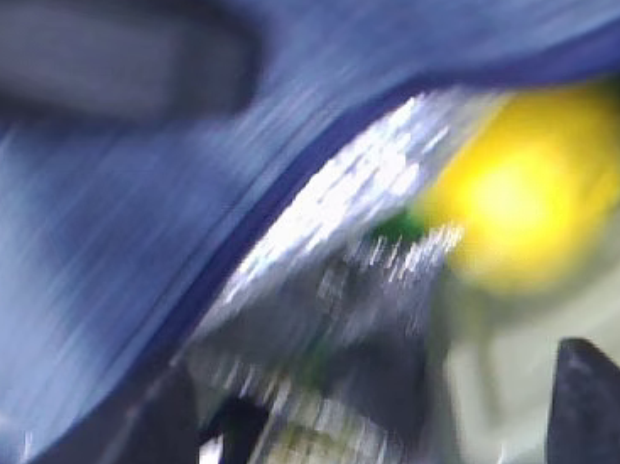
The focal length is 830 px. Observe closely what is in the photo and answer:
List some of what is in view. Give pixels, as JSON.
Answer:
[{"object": "blurred lemon", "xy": [522, 188]}]

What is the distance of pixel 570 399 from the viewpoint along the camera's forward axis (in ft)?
0.333

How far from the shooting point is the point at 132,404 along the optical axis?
0.099 metres

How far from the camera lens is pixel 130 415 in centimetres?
9.6

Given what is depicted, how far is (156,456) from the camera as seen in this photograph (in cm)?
9.8

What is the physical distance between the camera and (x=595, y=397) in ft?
0.318
